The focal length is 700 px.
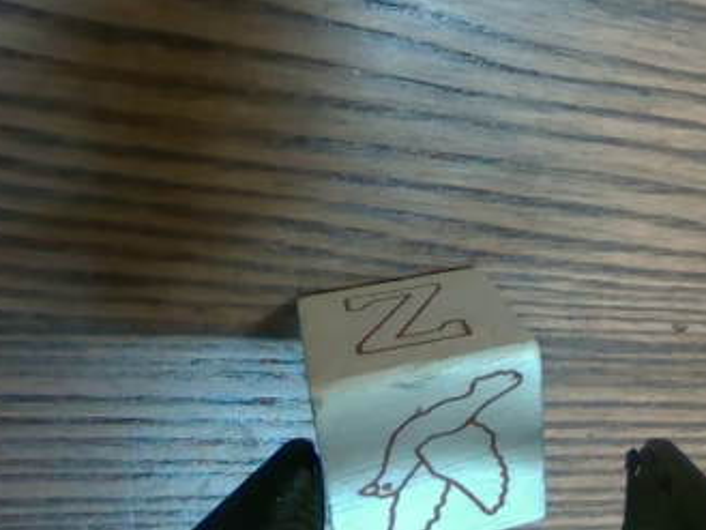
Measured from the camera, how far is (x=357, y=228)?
114 mm

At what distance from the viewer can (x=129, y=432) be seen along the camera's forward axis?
0.121 m

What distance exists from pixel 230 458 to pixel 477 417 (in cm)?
5.0

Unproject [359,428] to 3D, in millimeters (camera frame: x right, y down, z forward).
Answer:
(1, 21, 91)

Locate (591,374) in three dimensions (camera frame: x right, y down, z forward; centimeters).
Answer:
(4.5, 2.1, 12.8)

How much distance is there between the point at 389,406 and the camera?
0.297 feet

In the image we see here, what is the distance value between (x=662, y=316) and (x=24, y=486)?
0.369 feet

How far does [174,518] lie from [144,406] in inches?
0.86

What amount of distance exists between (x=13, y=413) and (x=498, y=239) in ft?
0.265

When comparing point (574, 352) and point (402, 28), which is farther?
point (574, 352)

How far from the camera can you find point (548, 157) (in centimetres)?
11.3

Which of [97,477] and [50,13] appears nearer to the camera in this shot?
[50,13]

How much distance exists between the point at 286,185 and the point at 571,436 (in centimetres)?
7.3

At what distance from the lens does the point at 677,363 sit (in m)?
0.129

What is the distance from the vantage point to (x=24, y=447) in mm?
120

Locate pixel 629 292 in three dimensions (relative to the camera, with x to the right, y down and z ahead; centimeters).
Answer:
(5.1, 0.5, 12.3)

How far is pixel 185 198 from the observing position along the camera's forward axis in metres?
0.109

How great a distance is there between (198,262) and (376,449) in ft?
0.136

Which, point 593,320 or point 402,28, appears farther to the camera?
point 593,320

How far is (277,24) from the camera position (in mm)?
102

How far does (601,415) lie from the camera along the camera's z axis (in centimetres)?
13.1
